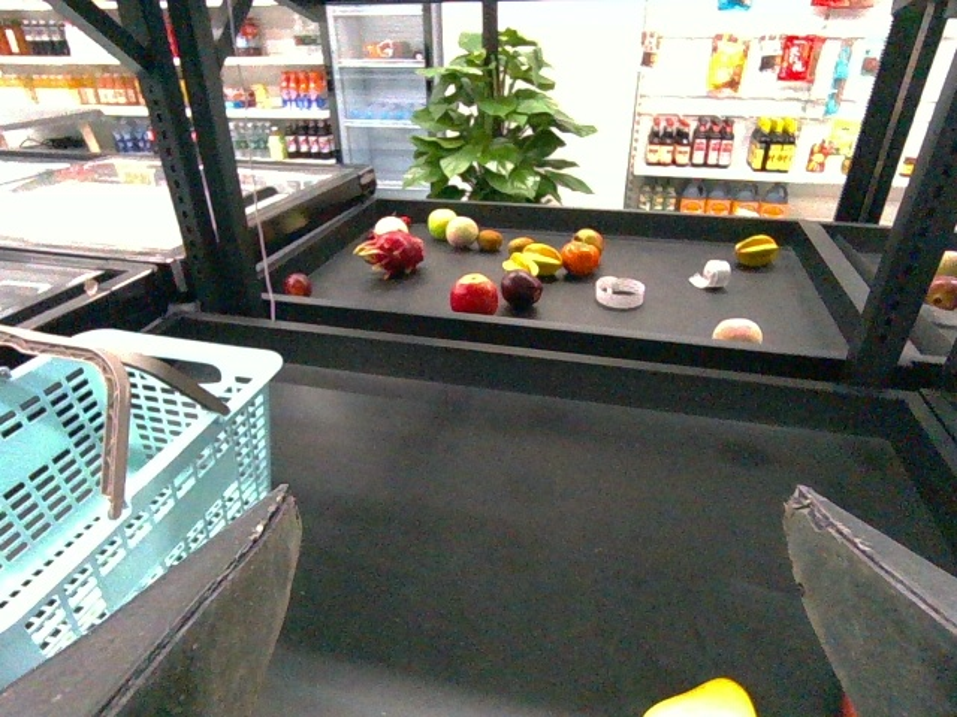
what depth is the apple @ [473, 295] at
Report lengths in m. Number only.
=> 1.146
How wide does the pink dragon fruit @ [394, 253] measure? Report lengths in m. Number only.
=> 0.122
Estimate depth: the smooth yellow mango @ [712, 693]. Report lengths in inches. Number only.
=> 18.7
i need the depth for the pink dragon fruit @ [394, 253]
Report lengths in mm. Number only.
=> 1314
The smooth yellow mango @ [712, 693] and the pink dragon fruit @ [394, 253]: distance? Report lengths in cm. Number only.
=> 105.3
